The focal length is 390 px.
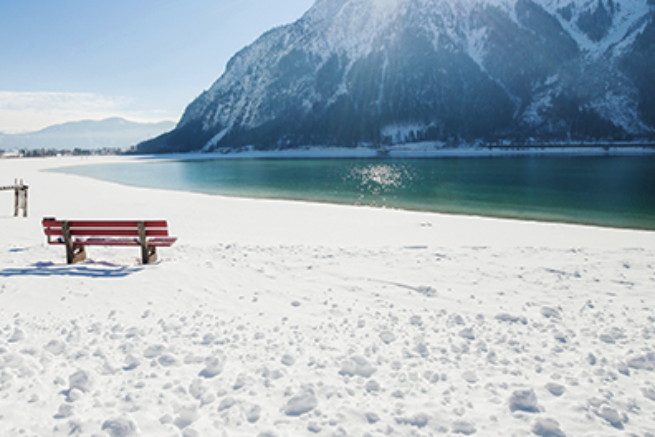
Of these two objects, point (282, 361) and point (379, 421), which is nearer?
point (379, 421)

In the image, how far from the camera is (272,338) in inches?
236

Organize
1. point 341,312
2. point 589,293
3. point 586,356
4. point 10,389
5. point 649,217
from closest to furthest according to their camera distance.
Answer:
1. point 10,389
2. point 586,356
3. point 341,312
4. point 589,293
5. point 649,217

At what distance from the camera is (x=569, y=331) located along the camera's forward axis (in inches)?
270

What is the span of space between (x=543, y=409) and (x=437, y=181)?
45524 mm

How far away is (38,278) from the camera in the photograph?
26.8 ft

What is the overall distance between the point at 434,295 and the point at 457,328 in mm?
1632

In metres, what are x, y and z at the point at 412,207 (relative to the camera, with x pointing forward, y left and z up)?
(27.84, -5.53, 0.88)

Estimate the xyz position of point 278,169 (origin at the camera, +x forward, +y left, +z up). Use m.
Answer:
(78.32, 10.44, 10.10)

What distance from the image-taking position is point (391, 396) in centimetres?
473

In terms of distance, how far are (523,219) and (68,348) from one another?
903 inches

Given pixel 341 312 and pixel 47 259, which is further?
pixel 47 259

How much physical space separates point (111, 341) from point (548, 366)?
5876mm

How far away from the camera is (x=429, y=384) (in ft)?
16.4

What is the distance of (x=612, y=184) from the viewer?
43.4 metres

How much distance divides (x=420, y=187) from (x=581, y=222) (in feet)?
62.7

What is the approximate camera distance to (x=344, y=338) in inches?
241

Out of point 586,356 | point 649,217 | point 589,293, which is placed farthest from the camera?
point 649,217

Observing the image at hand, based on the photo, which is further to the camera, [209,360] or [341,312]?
[341,312]

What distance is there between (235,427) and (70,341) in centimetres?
313

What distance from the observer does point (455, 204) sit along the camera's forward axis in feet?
96.7

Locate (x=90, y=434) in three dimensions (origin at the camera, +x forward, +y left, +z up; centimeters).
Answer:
(360, 224, -200)

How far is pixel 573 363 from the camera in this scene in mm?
5813
